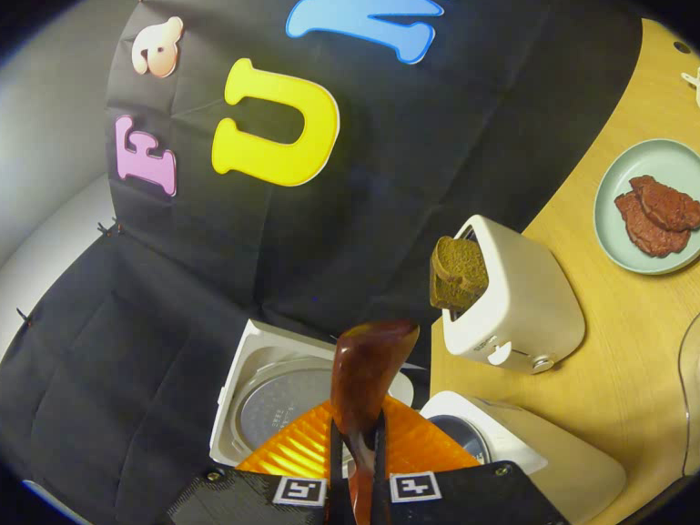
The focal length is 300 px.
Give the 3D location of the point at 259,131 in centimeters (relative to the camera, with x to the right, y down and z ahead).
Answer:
(-19.5, -32.3, 55.7)

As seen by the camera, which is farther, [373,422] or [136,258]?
[136,258]

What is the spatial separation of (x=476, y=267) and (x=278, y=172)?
0.469 metres

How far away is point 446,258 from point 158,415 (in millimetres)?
1117

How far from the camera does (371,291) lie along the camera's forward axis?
71.5 cm

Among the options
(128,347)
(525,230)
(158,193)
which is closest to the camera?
(525,230)

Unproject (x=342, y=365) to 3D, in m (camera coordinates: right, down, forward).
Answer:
(-0.002, 0.037, 0.088)

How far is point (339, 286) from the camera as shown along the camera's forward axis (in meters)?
0.737

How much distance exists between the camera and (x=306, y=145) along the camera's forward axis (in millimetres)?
550

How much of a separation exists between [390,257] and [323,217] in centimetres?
18.0

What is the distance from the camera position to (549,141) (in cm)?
40.4

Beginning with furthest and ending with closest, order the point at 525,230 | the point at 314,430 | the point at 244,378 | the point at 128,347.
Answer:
the point at 128,347 > the point at 525,230 > the point at 244,378 > the point at 314,430

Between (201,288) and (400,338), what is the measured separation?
998 mm

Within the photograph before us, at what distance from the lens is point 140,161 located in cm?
69.6

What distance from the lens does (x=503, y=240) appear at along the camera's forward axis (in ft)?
1.174

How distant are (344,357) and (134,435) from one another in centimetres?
119.1

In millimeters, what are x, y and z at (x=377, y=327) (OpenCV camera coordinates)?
(9, 23, 89)

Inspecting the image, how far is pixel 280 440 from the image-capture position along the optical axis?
86mm

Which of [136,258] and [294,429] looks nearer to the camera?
[294,429]

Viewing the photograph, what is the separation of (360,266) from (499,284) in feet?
1.370

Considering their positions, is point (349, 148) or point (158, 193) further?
point (158, 193)

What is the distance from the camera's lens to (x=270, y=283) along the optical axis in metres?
0.810

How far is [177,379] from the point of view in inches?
34.76
